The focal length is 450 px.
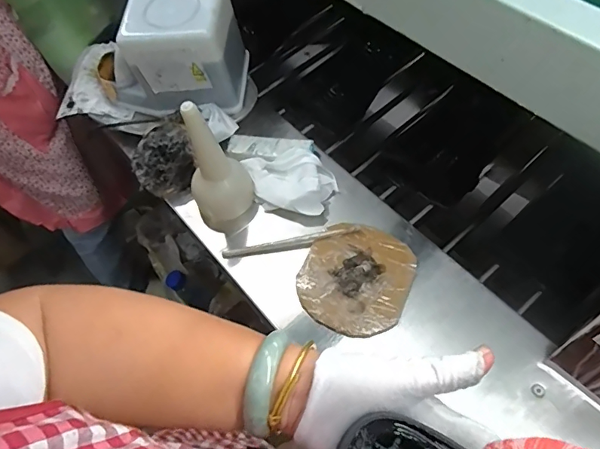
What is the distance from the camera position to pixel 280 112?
0.848 meters

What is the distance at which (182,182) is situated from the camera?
0.712 metres

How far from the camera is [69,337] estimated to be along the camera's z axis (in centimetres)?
28.7

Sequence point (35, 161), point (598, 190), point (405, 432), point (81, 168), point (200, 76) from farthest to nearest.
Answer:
point (81, 168), point (35, 161), point (200, 76), point (598, 190), point (405, 432)

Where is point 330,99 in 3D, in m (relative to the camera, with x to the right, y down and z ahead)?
(0.054, -0.222, 0.808)

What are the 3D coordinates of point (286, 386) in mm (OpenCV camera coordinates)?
(-8, 103, 288)

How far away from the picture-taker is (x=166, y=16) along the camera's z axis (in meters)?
0.674

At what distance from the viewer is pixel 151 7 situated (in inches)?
26.92

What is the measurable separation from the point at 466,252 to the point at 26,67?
889mm

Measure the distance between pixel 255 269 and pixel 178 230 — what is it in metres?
0.365

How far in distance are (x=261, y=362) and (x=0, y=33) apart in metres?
0.897

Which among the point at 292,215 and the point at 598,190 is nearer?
the point at 598,190

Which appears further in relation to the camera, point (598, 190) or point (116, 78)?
point (116, 78)

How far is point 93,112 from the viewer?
31.48 inches

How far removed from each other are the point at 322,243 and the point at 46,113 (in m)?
0.677

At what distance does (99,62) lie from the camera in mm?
823

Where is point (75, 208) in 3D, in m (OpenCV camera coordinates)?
(-0.521, -0.038, 1.049)

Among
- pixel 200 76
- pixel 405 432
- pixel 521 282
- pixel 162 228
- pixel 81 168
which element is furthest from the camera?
pixel 162 228

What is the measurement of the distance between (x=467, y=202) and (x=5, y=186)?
90.5cm

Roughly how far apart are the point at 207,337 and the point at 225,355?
18 mm

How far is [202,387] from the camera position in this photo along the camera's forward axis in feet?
0.948

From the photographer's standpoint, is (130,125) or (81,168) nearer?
(130,125)

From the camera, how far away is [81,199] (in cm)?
104.0
